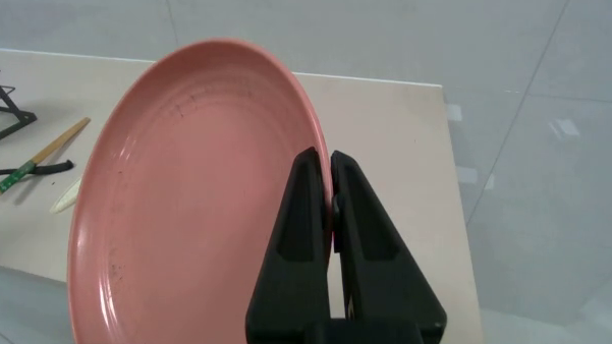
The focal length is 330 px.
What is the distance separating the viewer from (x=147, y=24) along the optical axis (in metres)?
0.801

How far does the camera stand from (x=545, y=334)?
3.725 ft

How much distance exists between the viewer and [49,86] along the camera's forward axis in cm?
66.7

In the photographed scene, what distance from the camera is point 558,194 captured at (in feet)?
2.631

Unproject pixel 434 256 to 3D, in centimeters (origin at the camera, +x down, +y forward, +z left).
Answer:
(8.4, 32.9, -12.6)

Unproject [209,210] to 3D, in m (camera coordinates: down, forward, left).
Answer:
(0.019, 0.161, 0.047)

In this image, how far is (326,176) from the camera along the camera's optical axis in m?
0.107

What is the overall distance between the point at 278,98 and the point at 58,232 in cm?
36.6

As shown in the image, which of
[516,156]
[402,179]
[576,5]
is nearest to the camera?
[402,179]

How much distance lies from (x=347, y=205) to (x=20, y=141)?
24.89 inches

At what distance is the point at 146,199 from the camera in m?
0.178

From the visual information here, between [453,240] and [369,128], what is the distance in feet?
0.719

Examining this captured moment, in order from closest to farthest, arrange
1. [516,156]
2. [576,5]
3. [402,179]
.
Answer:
[402,179], [576,5], [516,156]

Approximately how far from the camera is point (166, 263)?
0.165 m

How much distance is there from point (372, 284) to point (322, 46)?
727 millimetres

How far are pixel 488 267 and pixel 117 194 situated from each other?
3.703 feet

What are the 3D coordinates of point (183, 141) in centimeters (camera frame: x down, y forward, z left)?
(-1.6, 17.4, 6.5)

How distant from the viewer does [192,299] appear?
0.499 ft

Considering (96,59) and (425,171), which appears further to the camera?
(96,59)

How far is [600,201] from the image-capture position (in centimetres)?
78.2

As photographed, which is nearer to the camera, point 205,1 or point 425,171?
point 425,171

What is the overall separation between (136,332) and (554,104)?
80.6 cm
